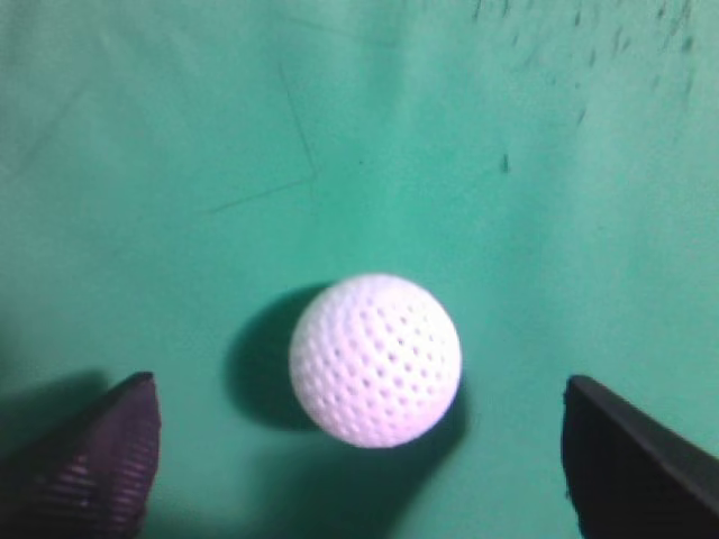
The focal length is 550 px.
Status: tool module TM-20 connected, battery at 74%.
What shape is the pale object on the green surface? It is round, like a sphere.
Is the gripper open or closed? The gripper is open, with a wide gap between its two fingers.
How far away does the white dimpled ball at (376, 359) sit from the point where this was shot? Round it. 0.12 metres
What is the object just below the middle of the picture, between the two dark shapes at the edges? It is a white dimpled ball that looks like a golf ball.
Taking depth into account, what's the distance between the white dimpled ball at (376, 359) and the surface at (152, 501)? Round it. 0.09 metres
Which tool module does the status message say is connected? TM-20
